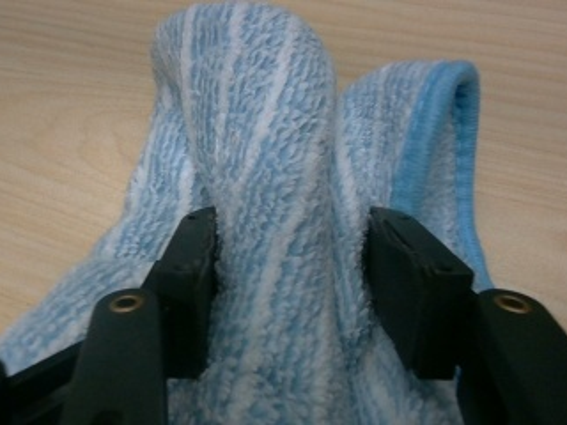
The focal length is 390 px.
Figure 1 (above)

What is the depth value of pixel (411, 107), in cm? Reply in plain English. Approximately 9.8 cm.
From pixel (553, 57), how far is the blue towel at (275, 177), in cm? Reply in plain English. Roughly 15.0 cm.
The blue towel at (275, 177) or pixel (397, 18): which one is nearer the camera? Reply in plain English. The blue towel at (275, 177), by the look of it.
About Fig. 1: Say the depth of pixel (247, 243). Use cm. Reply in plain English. That's 8.3 cm.
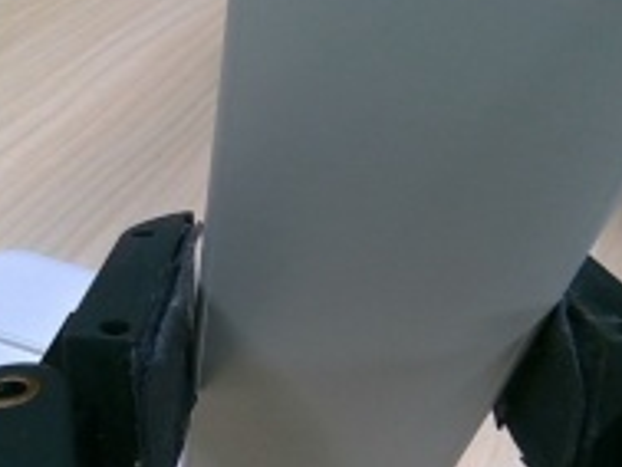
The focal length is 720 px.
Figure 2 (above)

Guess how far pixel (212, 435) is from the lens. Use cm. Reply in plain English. The camera is 10.7 cm from pixel (212, 435).
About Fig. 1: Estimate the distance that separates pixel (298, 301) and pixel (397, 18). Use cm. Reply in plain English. approx 15.6 cm
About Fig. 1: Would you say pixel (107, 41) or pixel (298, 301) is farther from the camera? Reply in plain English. Pixel (107, 41) is deeper.
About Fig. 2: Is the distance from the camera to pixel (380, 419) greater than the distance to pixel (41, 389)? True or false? True.
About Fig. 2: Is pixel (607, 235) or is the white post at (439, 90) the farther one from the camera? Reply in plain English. Pixel (607, 235) is further away.
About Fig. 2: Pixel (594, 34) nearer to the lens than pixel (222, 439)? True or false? True.
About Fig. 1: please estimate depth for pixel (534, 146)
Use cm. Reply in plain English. It's about 14.2 cm away.
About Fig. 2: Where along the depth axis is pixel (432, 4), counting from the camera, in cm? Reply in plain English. Close to 6.3 cm.
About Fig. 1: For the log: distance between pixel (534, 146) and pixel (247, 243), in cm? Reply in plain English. roughly 11.7 cm
